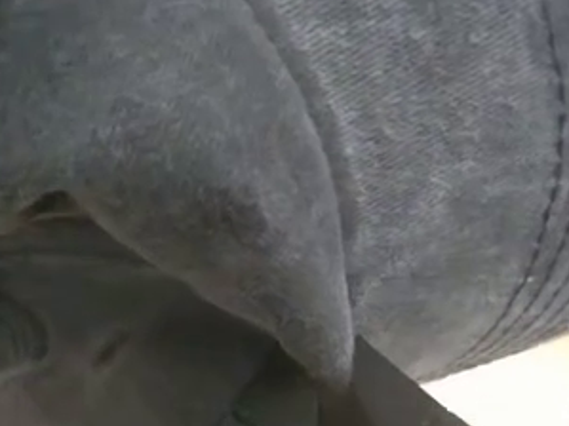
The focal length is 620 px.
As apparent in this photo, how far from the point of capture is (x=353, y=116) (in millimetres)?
88

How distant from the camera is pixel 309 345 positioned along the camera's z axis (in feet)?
0.271

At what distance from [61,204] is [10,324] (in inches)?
1.33

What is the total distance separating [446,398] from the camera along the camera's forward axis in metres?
0.280

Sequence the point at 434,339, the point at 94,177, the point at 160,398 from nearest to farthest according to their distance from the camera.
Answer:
the point at 94,177
the point at 160,398
the point at 434,339

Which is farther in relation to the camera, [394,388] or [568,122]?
[568,122]

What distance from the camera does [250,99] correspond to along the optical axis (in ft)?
0.254

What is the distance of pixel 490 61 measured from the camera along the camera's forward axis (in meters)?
0.094

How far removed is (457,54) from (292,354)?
0.050 metres

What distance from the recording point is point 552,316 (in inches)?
5.05

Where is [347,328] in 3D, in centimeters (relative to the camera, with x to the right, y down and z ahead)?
(0.9, 1.6, 8.6)

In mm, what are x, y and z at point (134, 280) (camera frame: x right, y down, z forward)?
(-23, 10, 93)

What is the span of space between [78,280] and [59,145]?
0.031m

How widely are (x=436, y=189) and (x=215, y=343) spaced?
4.2cm

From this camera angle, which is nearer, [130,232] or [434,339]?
[130,232]

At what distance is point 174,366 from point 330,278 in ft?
0.094

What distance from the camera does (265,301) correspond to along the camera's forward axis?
0.263 ft

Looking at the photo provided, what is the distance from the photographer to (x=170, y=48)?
73 millimetres

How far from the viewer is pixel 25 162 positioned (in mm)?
70

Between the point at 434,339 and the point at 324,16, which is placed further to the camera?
the point at 434,339

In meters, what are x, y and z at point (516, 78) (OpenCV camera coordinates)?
(0.035, -0.020, 0.097)

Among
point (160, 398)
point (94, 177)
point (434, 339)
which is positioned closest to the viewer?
point (94, 177)

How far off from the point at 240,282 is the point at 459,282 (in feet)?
0.158
